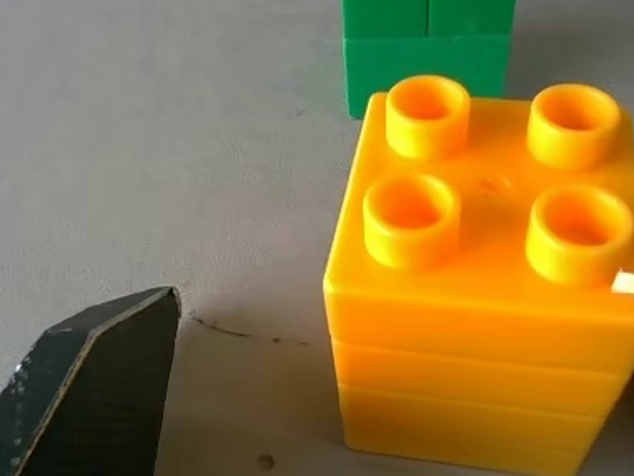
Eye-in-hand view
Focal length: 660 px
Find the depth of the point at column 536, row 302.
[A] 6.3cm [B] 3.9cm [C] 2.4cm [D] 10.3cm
A
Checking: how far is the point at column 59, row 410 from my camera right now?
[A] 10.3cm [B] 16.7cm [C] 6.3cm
C
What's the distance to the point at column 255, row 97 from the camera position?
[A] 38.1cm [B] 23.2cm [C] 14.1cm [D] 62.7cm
C
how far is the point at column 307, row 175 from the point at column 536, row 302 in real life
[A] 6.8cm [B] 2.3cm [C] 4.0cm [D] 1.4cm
A
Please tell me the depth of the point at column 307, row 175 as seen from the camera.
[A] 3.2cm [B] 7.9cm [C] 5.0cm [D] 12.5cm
D
